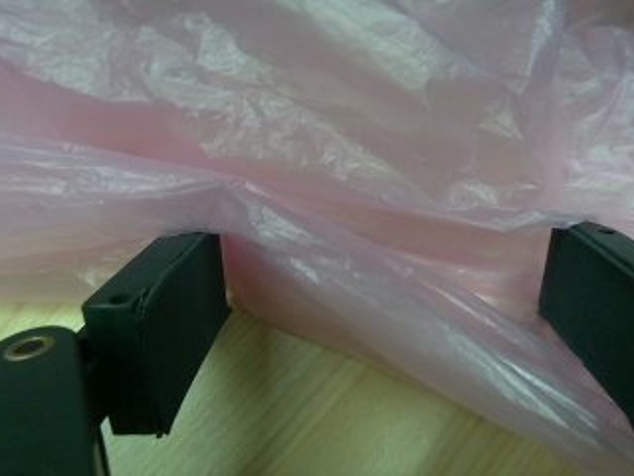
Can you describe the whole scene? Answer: A thin, crinkled sheet of translucent pink plastic fills most of the view, hanging in folds over a light wooden surface. Two black gripper fingers reach in from the left and right, with part of the plastic between them.
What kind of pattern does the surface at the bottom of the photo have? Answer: A light wood grain
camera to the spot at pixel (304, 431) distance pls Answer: Around 9.8 cm
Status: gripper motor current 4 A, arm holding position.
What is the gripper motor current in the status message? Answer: 4 A
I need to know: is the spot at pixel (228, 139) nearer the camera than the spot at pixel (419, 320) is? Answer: No
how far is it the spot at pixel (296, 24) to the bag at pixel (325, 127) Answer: Around 3.7 cm
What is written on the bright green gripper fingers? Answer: The gripper fingers are black rather than bright green, and no writing can be seen on them.
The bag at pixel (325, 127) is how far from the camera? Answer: Around 10.9 cm
